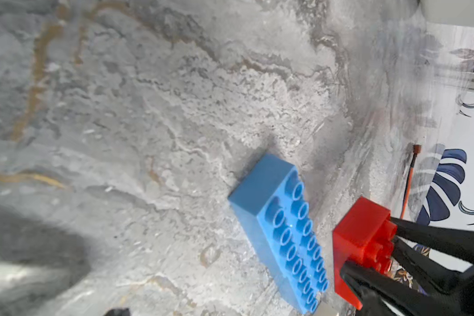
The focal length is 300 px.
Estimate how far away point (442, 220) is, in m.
0.691
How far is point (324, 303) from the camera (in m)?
0.304
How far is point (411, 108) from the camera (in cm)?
35.3
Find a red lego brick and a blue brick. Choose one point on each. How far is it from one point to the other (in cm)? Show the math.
Red lego brick: at (364, 233), depth ~ 19.8 cm
Blue brick: at (271, 209), depth ~ 13.8 cm
Difference in the image plane ~ 7.0 cm
Depth difference = 19.8 - 13.8 = 6.0 cm
Distance = sqrt(difference in the image plane**2 + depth difference**2) = sqrt(7.0**2 + 6.0**2) = 9.2 cm
